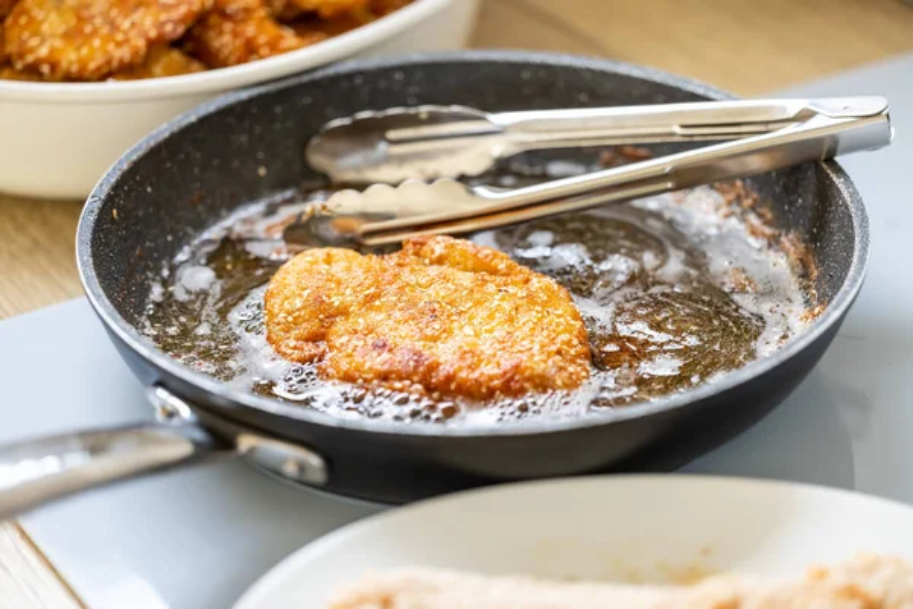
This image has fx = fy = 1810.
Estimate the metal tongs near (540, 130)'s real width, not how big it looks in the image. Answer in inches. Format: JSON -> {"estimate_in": 1.6}
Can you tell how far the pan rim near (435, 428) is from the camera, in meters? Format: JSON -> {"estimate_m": 0.550}
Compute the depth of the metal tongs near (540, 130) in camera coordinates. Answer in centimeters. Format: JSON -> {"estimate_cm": 72.3}
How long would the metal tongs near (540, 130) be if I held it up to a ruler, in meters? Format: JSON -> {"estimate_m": 0.237}
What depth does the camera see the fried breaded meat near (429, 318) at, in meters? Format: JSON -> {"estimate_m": 0.633}
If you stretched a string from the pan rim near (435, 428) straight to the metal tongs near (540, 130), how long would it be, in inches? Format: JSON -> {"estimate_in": 8.2}
